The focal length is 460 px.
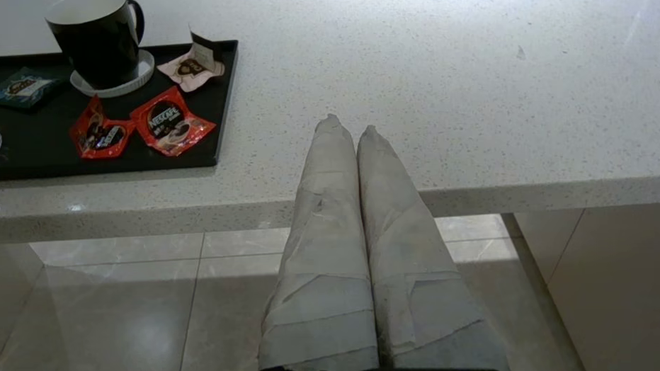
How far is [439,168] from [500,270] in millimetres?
1002

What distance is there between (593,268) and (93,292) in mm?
1298

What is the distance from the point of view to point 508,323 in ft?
3.97

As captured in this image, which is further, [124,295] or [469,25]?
[124,295]

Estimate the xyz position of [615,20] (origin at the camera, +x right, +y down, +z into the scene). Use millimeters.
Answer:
(381, -221, 611)

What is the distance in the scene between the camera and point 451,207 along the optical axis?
420mm

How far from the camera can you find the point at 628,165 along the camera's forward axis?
42.0 centimetres

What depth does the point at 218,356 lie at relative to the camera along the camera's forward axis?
1168mm

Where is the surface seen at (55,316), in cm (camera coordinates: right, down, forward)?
(-76.6, 36.5, 124.5)

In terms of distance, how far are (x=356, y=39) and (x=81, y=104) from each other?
34.4cm

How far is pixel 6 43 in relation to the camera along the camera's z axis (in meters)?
0.62

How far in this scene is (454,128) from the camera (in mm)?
461

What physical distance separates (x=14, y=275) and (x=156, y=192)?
3.693 feet

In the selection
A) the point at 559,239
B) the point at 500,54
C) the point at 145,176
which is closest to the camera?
the point at 145,176

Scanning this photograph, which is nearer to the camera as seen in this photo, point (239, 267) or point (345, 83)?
point (345, 83)

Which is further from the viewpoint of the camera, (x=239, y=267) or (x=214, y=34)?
(x=239, y=267)

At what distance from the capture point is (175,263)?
1.35m

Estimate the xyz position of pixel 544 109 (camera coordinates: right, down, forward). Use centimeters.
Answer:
(22.2, -7.9, 47.7)

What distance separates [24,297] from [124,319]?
0.32m

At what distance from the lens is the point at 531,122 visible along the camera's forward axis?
463 millimetres

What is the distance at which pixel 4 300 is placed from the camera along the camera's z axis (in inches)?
47.29

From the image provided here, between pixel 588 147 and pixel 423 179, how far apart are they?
16.7 cm

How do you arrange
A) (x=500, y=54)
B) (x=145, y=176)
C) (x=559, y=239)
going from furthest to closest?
(x=559, y=239), (x=500, y=54), (x=145, y=176)
